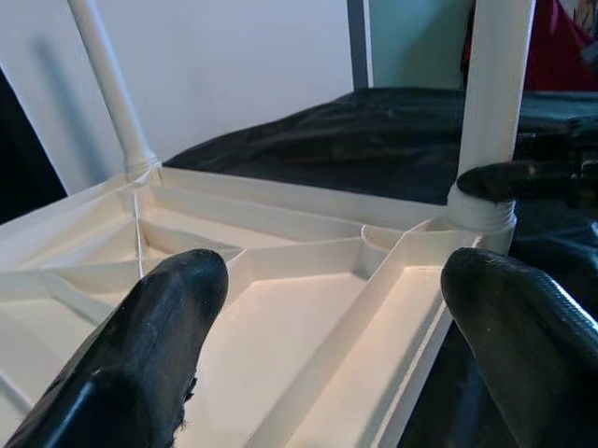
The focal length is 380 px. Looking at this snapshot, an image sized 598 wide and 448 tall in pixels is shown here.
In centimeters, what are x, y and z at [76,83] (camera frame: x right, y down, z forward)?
(-33.2, -20.5, 55.9)

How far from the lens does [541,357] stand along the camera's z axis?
66 millimetres

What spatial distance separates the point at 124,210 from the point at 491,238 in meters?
0.36

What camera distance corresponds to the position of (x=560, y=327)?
0.06m

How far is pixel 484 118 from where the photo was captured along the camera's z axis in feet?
0.86

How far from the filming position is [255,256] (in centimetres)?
27.1

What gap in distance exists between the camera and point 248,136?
26.13 inches

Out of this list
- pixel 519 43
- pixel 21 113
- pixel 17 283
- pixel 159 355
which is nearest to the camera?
pixel 159 355

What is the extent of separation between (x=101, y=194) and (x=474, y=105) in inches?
14.87

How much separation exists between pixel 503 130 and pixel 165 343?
0.27 metres

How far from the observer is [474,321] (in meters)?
0.09

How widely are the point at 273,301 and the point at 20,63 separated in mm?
518

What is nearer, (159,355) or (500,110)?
(159,355)

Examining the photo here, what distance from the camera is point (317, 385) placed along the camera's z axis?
0.584 feet

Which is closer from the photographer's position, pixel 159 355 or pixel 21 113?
pixel 159 355

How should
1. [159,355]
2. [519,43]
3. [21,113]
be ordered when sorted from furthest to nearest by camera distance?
[21,113]
[519,43]
[159,355]

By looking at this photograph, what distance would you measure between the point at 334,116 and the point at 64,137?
1.482 feet

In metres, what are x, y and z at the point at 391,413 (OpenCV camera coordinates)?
(0.037, 0.080, 0.160)

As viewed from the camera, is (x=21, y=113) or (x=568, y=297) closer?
(x=568, y=297)

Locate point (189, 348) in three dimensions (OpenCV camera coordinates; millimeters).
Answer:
(-24, 26, 80)

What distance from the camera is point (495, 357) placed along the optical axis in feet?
0.26

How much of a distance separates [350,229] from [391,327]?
113 millimetres

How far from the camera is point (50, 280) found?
30.2 cm
